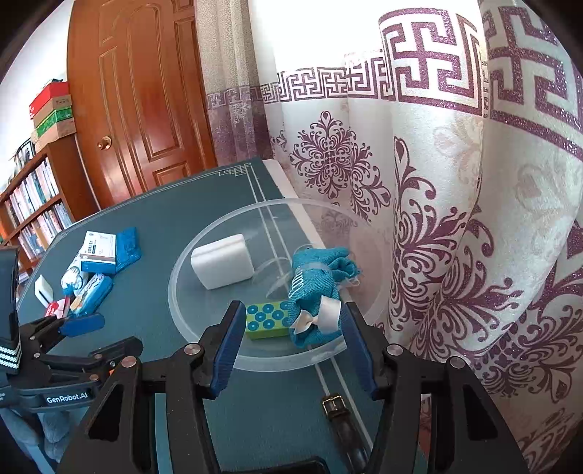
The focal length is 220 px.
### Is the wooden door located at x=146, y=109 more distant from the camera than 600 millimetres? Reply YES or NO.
YES

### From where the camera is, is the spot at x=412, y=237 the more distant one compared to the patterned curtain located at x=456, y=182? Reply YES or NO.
YES

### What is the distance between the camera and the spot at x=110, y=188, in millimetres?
The depth is 864 millimetres.

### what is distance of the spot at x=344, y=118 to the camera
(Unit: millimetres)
It's about 290 millimetres away.

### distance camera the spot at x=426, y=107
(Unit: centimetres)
Its depth is about 6.8 centimetres.

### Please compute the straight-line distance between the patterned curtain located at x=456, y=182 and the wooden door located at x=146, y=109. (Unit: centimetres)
115.8 centimetres

